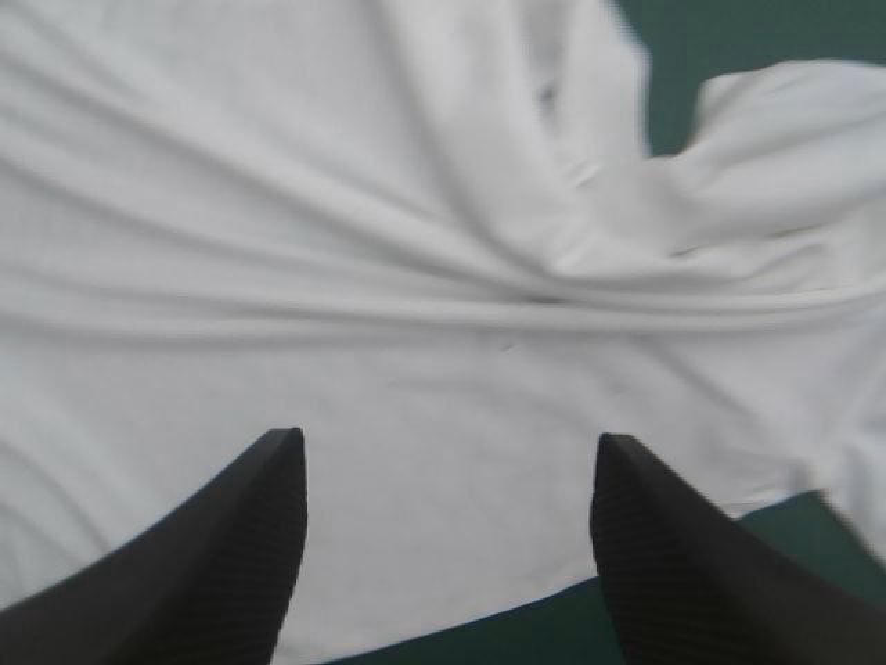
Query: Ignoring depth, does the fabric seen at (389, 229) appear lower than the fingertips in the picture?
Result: No
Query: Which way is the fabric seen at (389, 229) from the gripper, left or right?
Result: Left
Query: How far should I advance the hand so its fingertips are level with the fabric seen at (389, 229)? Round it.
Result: 17cm
